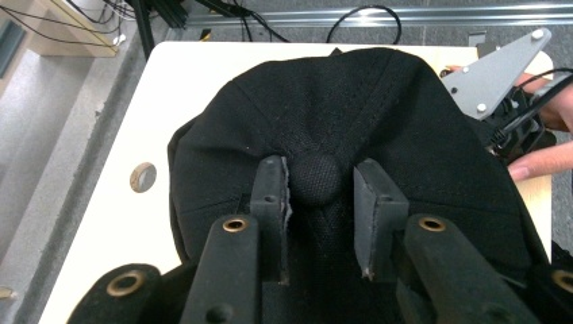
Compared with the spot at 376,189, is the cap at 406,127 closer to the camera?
no

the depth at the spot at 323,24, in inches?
46.8 inches

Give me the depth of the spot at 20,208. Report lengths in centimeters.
132.7 centimeters

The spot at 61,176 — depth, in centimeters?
132.5 centimeters

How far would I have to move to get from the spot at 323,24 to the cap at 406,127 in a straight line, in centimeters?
119.8 centimeters

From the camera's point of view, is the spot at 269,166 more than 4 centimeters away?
yes

